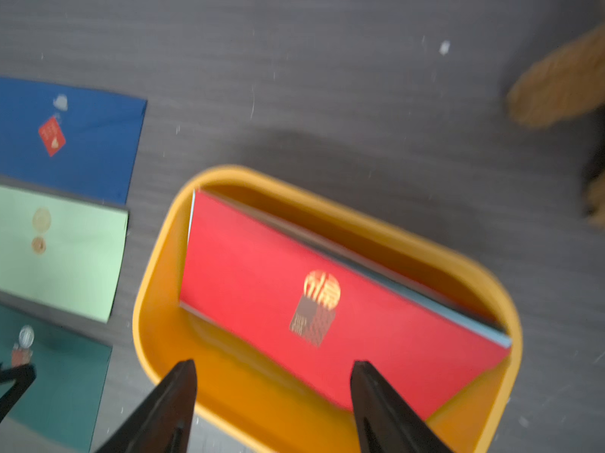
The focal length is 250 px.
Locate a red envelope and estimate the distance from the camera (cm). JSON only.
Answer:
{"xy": [254, 282], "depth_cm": 18.6}

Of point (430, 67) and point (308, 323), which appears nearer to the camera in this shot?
point (308, 323)

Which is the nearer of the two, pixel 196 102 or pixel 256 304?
pixel 256 304

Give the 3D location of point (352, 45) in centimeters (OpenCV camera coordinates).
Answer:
(4.5, -15.7, 24.2)

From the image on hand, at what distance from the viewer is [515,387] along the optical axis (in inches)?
8.50

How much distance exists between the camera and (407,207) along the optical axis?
23.0 cm

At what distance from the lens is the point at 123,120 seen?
0.265 m

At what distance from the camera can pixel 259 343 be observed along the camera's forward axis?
0.660 ft

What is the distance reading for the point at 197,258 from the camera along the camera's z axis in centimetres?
19.4

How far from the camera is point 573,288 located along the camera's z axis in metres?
0.215

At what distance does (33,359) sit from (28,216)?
155mm

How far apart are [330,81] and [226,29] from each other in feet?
0.402

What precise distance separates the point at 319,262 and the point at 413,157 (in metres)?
0.133

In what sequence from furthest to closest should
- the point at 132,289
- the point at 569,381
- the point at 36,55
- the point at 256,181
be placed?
the point at 36,55 → the point at 132,289 → the point at 569,381 → the point at 256,181

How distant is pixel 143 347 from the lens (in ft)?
0.584

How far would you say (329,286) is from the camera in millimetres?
171

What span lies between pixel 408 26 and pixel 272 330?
273mm

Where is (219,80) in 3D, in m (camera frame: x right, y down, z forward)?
(-0.086, -0.139, 0.255)
